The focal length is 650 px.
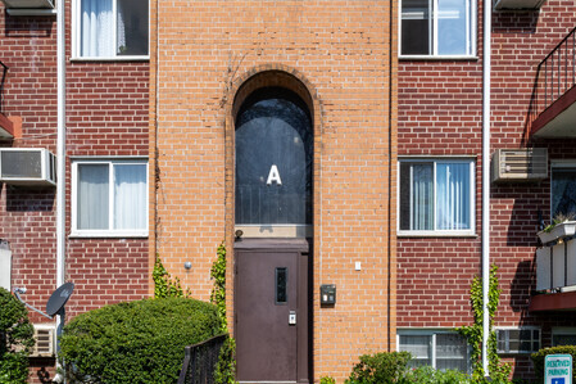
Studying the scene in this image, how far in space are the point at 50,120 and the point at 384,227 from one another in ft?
18.0

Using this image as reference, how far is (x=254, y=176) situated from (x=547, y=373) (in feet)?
19.1

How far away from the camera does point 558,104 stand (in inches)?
371

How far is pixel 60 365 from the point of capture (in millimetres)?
9821

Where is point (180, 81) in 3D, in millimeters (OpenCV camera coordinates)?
(-1695, -1735, 10209)

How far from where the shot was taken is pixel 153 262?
999 cm

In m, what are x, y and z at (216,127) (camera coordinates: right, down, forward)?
(-1.12, -1.00, 10.17)

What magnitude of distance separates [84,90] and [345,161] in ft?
14.0

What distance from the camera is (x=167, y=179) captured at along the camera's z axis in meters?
10.1

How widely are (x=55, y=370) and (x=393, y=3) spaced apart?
25.2ft

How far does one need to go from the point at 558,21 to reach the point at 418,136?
289cm

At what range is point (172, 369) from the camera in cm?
764

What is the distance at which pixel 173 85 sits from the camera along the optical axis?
10.2 metres

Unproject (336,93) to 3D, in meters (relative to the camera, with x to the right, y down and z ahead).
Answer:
(0.76, -1.55, 10.24)

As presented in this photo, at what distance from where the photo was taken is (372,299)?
1008cm

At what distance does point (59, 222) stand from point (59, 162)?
937 millimetres

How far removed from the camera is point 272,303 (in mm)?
10480

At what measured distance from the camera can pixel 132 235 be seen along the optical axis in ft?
33.1
